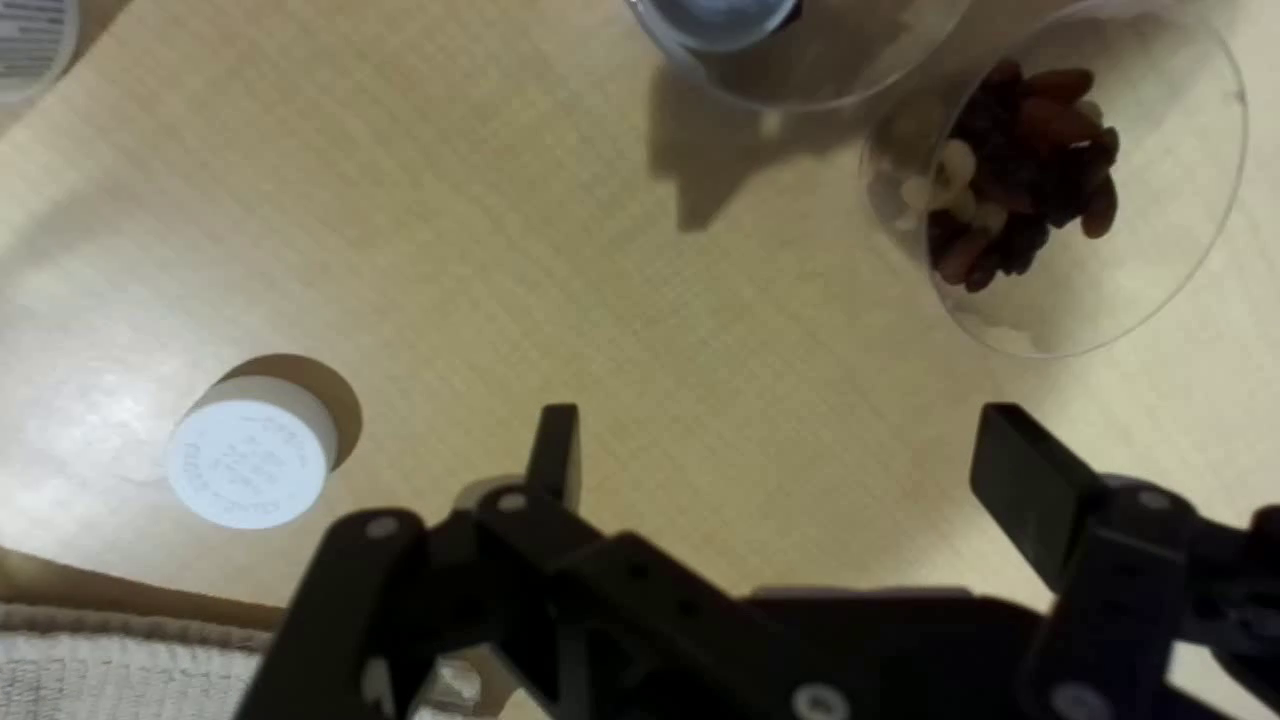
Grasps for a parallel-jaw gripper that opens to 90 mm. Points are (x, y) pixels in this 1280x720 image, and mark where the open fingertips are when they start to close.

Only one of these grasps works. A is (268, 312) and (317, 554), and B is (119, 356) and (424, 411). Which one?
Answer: A

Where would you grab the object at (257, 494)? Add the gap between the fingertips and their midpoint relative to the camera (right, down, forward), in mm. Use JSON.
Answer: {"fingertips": [[150, 396], [359, 485]], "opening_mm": 64, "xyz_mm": [-118, 25, 226]}

